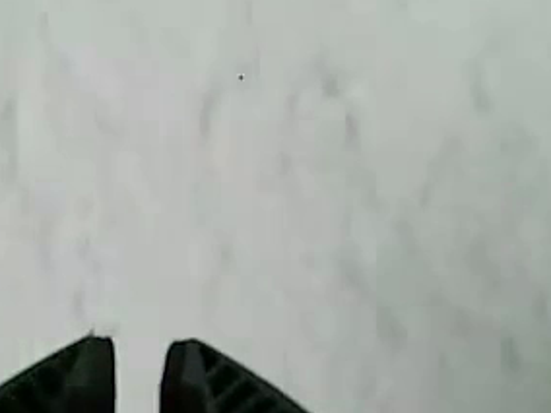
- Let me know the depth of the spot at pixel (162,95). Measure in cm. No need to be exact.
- 27 cm
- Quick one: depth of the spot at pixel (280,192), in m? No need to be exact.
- 0.27 m
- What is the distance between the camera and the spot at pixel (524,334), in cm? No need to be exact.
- 28 cm
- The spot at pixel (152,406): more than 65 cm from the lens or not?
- Nope
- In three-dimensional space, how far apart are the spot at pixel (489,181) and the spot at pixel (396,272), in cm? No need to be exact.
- 4 cm
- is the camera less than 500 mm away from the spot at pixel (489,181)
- Yep
